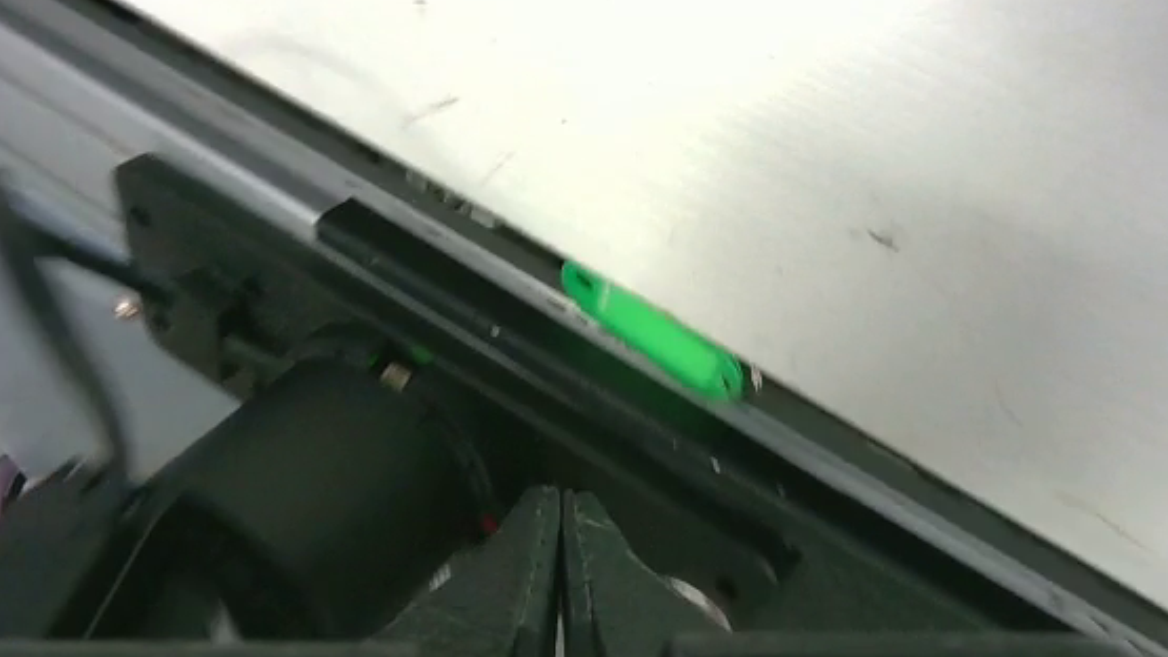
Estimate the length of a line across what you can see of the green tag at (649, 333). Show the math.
Real span ≈ 4.5 cm
Opposite edges: (562, 279), (741, 390)
Span in the image = √((741 − 562)² + (390 − 279)²) = 211 px
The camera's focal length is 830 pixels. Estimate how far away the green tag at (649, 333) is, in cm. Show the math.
Distance from the camera = focal length × real span ÷ span in the image = 830 × 4.5 ÷ 211 = 17.7 cm
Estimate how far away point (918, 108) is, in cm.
12.0
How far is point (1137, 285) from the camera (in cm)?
11.9
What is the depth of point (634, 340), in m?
0.179
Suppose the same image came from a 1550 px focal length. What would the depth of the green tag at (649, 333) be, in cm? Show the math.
Distance from the camera = focal length × real span ÷ span in the image = 1550 × 4.5 ÷ 211 = 33.1 cm
